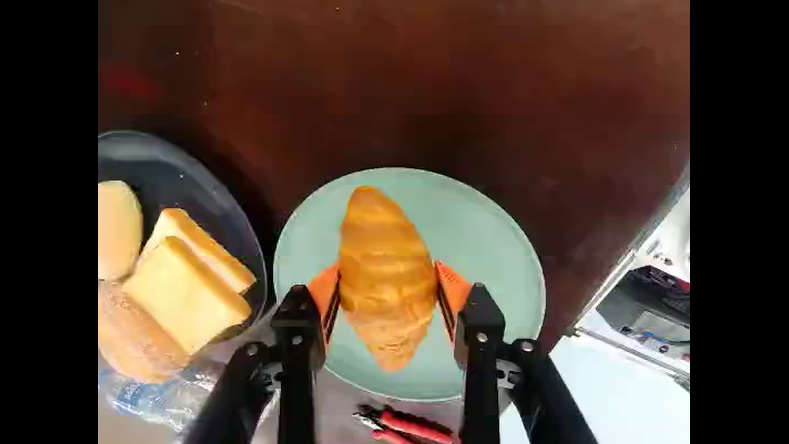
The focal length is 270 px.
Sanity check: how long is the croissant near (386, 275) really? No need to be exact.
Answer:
~5 in
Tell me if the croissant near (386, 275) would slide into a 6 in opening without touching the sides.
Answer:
Yes
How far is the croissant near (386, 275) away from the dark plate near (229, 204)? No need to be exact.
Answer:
~7 in
